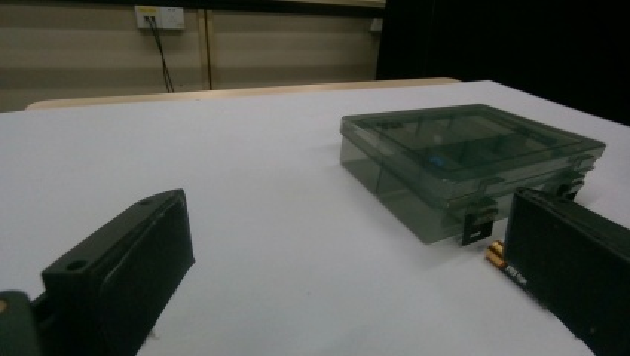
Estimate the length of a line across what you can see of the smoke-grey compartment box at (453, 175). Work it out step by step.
True span ≈ 20.2 cm
Endpoints: (363, 183), (591, 164)
Span in pixels = √((591 − 363)² + (183 − 164)²) = 229 px
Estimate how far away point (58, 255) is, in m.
0.189
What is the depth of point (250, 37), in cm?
153.4
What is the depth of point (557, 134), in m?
0.307
